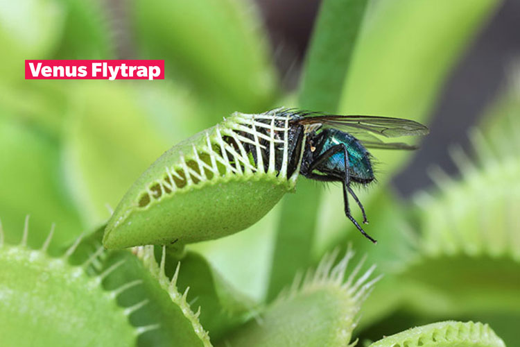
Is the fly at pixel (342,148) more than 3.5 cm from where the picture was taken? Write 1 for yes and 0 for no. 1
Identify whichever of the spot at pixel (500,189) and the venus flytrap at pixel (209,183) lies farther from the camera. the spot at pixel (500,189)
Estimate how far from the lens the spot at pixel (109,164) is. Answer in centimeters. approx. 9.6 cm
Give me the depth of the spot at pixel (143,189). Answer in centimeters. approx. 5.7 cm
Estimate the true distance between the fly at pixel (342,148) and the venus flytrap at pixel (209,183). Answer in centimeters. approx. 1.3 cm
